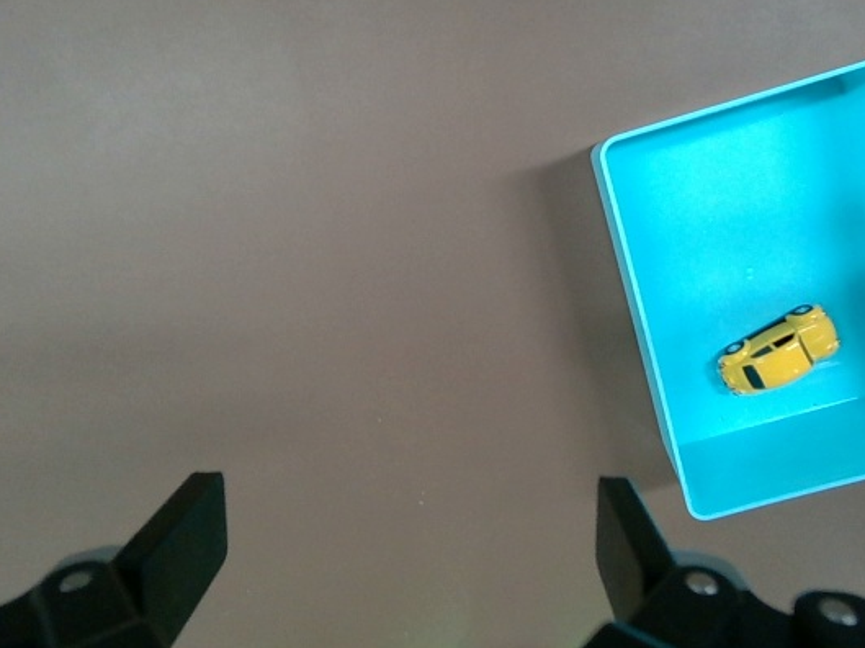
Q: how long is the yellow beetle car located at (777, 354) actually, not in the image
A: About 10.5 centimetres
